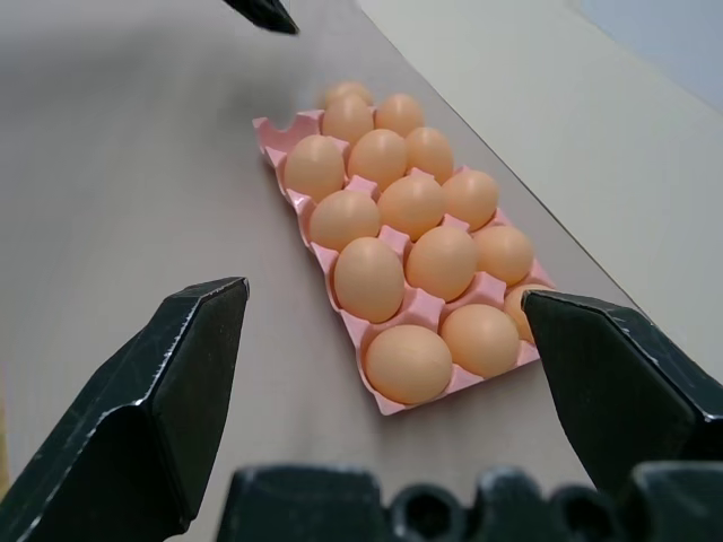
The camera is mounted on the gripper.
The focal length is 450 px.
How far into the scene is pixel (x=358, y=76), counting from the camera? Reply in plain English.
I'd estimate 0.453 metres.
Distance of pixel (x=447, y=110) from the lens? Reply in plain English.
Maybe 0.445 metres.
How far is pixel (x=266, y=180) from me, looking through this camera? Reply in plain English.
It's about 0.333 metres away.
